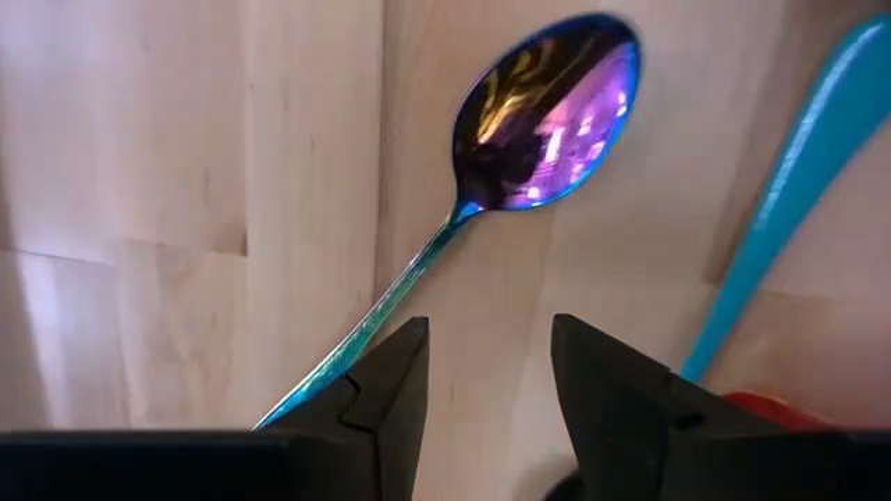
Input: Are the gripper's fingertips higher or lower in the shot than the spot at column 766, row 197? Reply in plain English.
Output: The gripper's fingertips are lower in the shot.
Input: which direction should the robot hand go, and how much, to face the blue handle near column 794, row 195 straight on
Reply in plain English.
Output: Shift it 8cm to the right and 3cm up.
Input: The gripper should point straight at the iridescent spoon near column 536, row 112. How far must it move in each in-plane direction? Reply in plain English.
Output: 1cm to the right and 5cm up should do it.
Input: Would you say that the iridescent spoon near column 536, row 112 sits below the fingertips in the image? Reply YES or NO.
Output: NO.
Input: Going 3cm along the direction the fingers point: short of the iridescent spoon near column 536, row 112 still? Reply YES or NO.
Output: NO.
